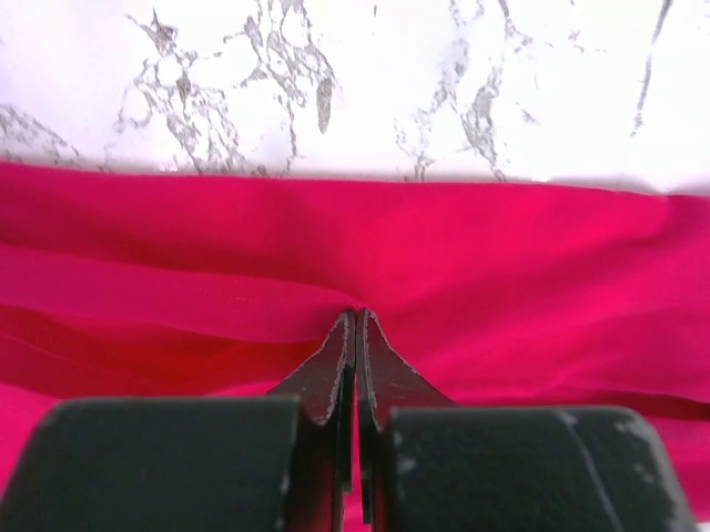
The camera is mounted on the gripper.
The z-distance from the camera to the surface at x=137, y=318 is 5.7 in.
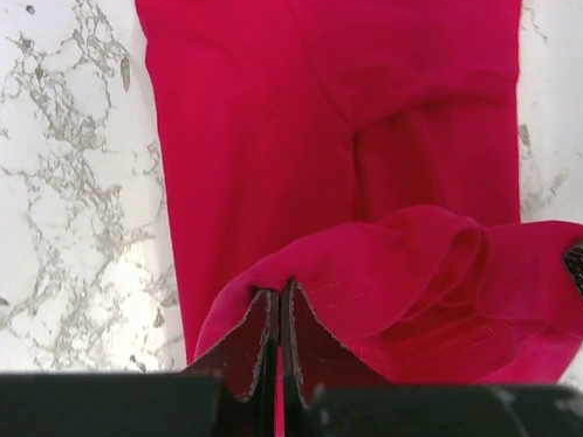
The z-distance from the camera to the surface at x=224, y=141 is 10.6 in.
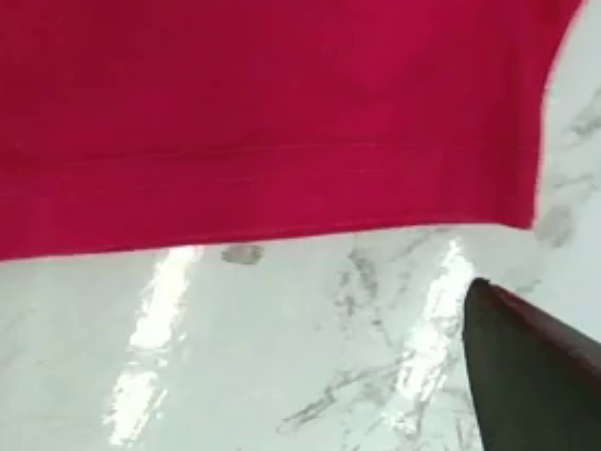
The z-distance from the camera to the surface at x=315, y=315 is 9.3 in.
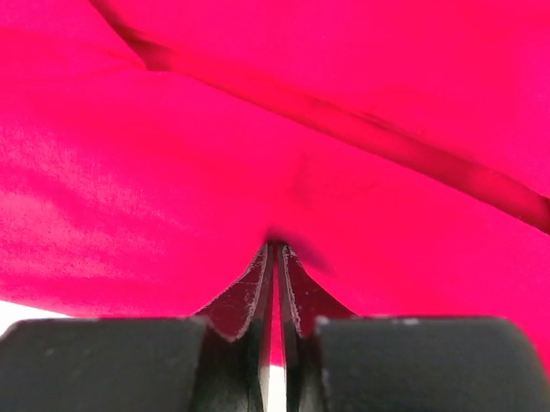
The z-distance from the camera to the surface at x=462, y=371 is 1.2 in.
